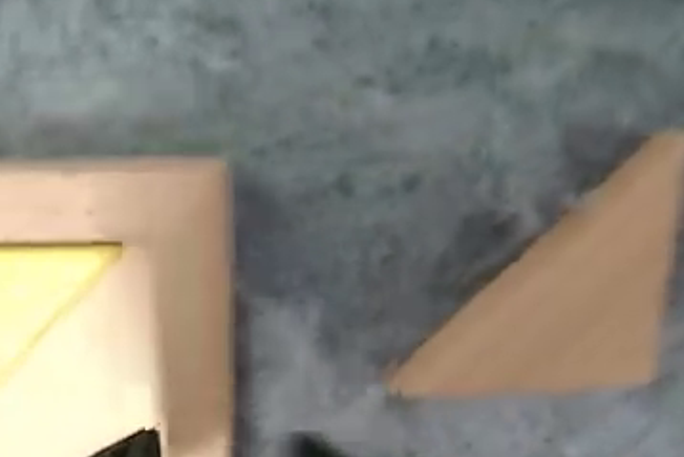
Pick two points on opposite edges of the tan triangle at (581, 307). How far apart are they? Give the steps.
Actual span ≈ 2.5 cm
Opposite edges: (528, 248), (649, 381)
Span in the image = √((649 − 528)² + (381 − 248)²) = 180 px
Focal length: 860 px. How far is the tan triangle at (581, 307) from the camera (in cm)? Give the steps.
Depth = focal length × actual span ÷ span in the image = 860 × 2.5 ÷ 180 = 11.9 cm
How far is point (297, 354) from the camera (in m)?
0.129
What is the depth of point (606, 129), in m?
0.115
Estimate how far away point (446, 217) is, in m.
0.121
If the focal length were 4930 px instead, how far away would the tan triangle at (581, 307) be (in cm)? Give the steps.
Depth = focal length × actual span ÷ span in the image = 4930 × 2.5 ÷ 180 = 68.5 cm
